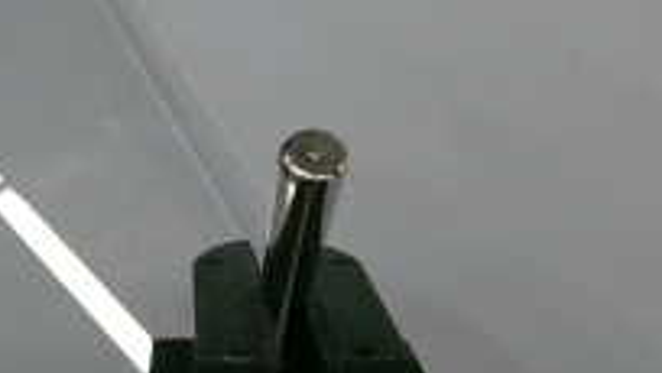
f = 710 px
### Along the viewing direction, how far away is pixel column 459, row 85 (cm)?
About 16.2 centimetres.

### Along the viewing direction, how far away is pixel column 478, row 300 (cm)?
About 13.3 centimetres.

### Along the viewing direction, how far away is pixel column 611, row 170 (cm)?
About 15.4 centimetres.

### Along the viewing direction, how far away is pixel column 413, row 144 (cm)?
About 15.2 centimetres.

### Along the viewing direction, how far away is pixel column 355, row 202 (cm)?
About 14.2 centimetres.

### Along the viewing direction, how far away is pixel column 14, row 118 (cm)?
About 14.2 centimetres.

